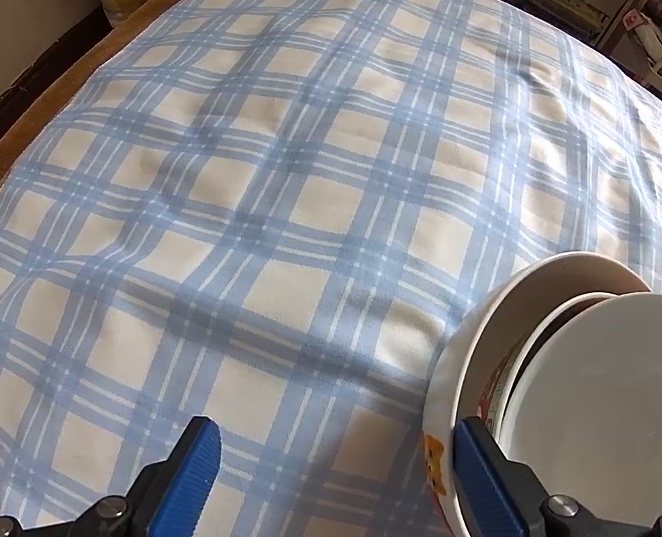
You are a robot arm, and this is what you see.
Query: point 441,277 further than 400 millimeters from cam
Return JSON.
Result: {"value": false}
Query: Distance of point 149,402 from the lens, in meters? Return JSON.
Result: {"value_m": 0.155}
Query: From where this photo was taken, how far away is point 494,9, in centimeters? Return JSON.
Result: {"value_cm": 31.9}
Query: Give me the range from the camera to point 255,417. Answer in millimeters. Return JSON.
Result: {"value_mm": 157}
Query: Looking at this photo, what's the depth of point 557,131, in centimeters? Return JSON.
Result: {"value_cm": 24.6}
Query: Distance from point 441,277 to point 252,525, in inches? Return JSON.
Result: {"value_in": 5.3}
